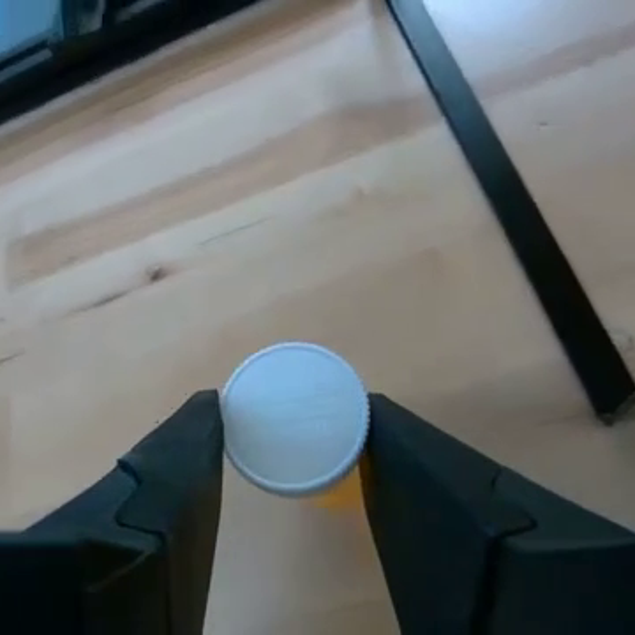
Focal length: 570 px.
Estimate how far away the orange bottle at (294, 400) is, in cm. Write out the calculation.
Physical size ≈ 2.7 cm
Edge pixels: (286, 496), (300, 343)
Size in pixels = √((300 - 286)² + (496 - 343)²) = 154 px
Distance = focal length × physical size / size in pixels = 570 × 2.7 / 154 = 10.0 cm
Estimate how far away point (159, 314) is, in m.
0.20
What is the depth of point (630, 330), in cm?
15.0
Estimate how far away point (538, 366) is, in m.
0.15
